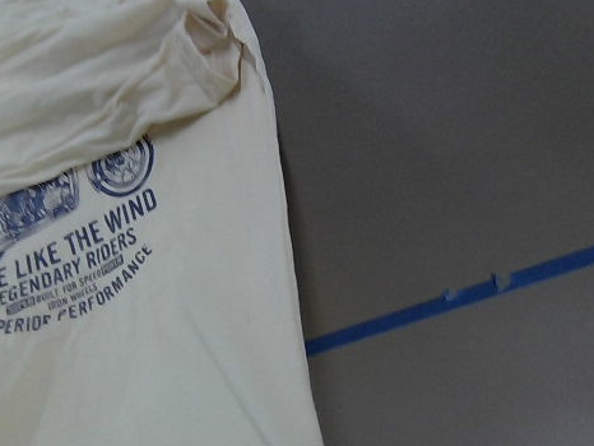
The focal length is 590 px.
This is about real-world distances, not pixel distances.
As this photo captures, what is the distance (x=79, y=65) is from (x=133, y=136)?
6.4 centimetres

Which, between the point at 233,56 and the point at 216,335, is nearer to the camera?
the point at 216,335

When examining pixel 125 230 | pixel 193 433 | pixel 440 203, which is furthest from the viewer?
pixel 125 230

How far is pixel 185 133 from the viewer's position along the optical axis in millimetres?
396

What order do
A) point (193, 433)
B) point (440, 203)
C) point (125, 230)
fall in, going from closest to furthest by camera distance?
point (193, 433) → point (440, 203) → point (125, 230)

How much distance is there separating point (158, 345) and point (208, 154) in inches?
5.03

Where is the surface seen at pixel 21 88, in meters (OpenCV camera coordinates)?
(-0.194, -0.095, 0.410)

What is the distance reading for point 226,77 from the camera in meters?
0.390

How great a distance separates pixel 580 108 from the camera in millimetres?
353

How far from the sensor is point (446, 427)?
0.364 metres

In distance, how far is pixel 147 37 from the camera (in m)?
0.402

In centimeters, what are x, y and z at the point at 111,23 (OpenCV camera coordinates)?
(-12.8, -13.7, 40.5)

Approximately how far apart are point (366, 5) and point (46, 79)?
22.3cm

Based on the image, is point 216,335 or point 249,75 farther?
point 249,75

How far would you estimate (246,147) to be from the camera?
0.381 meters

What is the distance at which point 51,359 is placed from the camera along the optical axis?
0.379 meters

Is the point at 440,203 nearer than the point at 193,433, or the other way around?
the point at 193,433

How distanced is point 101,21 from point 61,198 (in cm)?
12.5

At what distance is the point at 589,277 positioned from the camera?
0.350m

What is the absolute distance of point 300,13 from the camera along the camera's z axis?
38.6 cm

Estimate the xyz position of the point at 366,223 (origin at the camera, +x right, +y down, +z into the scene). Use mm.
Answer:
(44, 0, 376)

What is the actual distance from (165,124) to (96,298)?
0.126m

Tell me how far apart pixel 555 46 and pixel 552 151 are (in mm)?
62
